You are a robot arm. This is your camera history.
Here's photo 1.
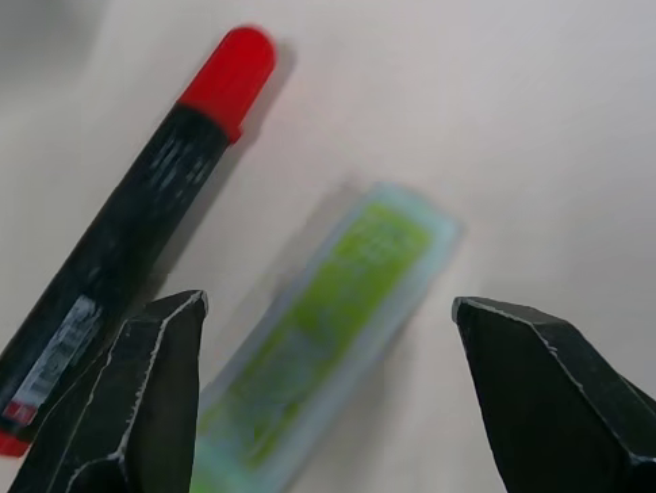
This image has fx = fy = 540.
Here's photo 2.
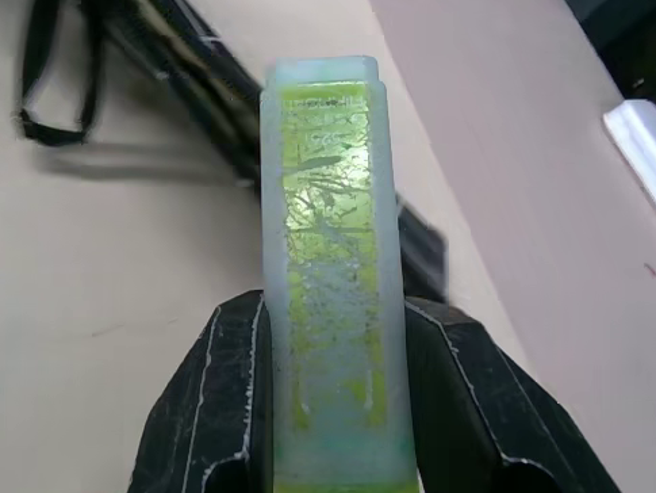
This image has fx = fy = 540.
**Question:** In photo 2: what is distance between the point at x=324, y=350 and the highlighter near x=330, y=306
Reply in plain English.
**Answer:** I'd say 0.007 m.

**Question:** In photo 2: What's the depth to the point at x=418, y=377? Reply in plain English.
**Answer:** 0.083 m or so.

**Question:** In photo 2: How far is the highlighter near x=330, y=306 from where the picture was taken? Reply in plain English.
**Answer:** It's about 0.089 m away.

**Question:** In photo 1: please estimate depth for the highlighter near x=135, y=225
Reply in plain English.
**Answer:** I'd estimate 0.129 m.

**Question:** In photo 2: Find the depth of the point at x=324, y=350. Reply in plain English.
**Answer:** Around 0.087 m.

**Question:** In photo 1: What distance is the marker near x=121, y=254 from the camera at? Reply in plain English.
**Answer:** It's 0.127 m away.

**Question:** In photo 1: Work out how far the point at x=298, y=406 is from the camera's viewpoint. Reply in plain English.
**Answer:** Estimated at 0.121 m.

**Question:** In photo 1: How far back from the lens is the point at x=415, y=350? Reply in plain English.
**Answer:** That's 0.127 m.

